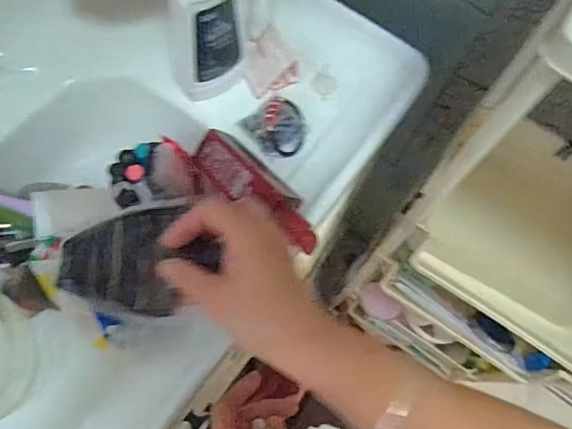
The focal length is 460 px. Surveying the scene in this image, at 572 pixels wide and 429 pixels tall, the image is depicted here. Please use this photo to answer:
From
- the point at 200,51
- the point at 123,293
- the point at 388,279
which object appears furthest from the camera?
the point at 388,279

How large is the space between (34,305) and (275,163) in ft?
1.174

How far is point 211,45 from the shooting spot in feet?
1.537

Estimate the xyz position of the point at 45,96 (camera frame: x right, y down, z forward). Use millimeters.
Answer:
(-320, -157, 610)

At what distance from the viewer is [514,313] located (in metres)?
0.541

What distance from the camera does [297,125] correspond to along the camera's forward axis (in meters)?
0.526

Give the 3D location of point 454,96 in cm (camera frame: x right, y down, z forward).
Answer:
(22.0, -15.4, 60.1)

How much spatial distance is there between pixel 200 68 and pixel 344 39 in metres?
0.180

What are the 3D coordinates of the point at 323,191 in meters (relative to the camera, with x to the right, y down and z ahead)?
(0.041, -0.025, 0.501)

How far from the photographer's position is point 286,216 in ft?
1.473

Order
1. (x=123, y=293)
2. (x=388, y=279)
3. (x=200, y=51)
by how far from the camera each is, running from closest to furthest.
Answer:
(x=123, y=293) < (x=200, y=51) < (x=388, y=279)

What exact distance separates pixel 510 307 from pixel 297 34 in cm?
41.6

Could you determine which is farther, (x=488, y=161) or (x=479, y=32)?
(x=488, y=161)

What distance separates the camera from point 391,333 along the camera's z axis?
89.0 centimetres

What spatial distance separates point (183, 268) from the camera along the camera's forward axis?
1.056ft

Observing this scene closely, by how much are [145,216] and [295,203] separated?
152 millimetres

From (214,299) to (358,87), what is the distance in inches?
13.59

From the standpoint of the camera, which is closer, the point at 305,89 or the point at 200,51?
the point at 200,51

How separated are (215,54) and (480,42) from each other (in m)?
0.299

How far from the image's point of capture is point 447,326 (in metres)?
0.626

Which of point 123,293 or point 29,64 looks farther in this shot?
point 29,64

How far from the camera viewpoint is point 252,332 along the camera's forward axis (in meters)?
0.286

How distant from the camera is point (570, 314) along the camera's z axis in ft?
1.795
